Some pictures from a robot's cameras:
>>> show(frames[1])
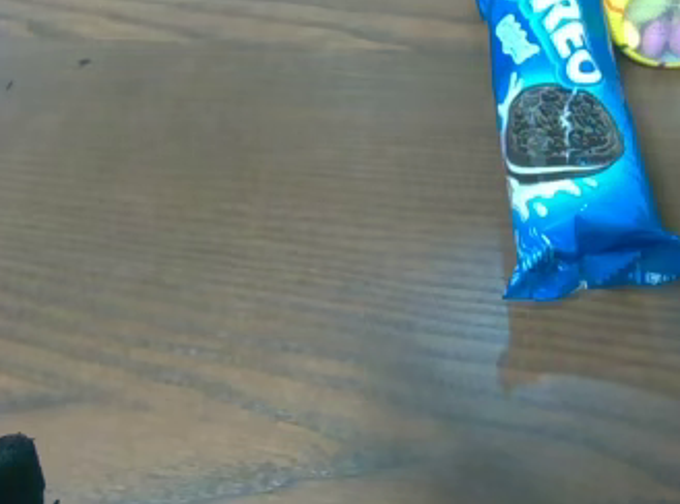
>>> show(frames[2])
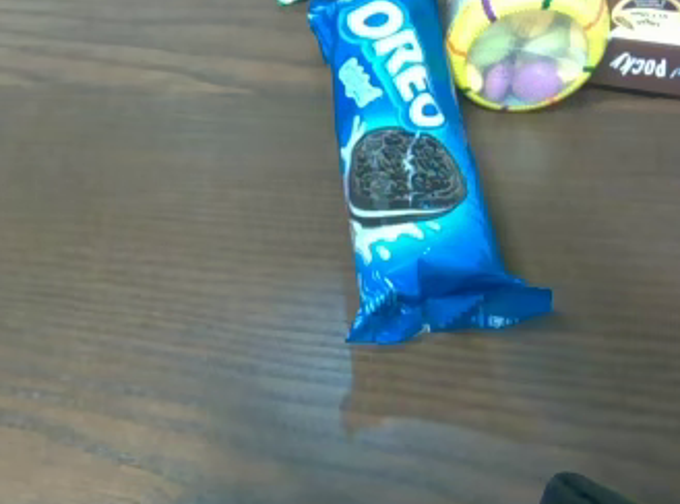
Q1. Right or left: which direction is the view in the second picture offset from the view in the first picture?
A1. right

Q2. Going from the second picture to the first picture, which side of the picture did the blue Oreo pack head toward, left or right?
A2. right

